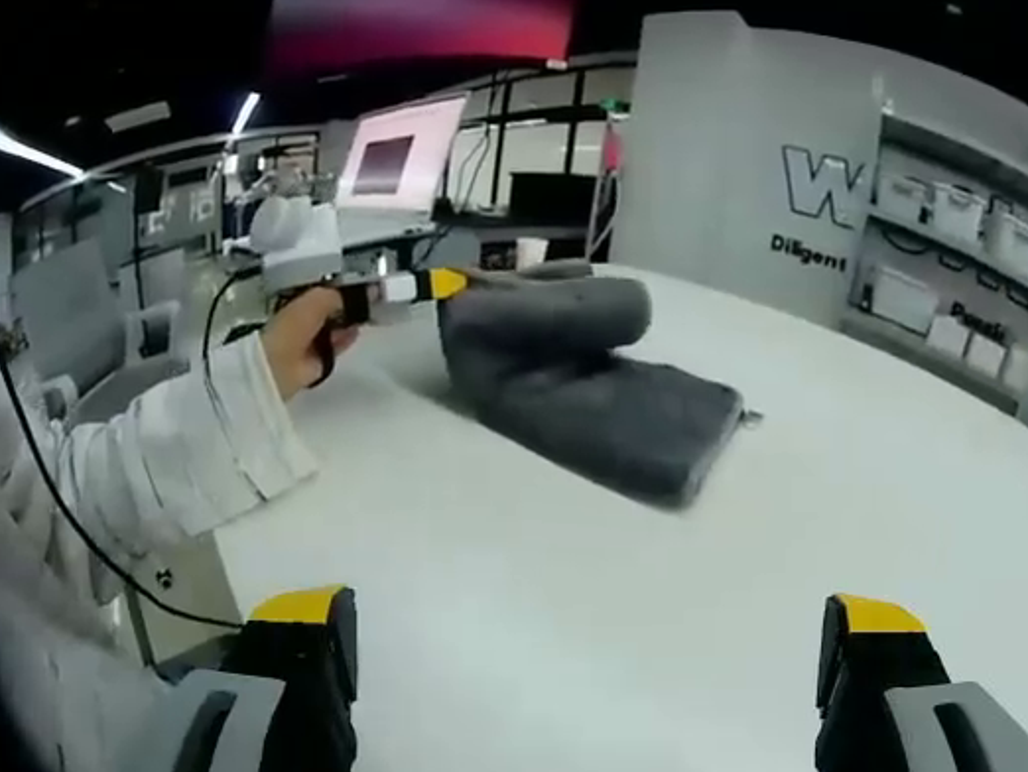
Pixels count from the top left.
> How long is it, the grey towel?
27.0 cm
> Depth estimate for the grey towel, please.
36.8 cm
